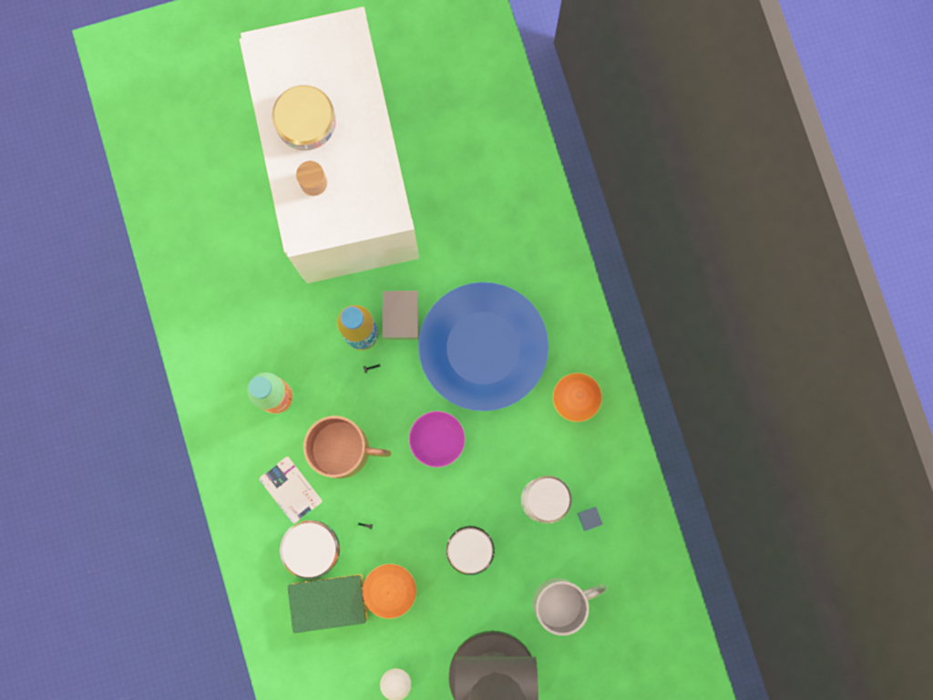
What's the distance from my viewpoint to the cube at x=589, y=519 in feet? 6
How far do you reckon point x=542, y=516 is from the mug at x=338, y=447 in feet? 1
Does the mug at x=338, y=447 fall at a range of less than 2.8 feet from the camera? No
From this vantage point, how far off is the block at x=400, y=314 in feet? 6
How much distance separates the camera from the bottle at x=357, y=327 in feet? 6
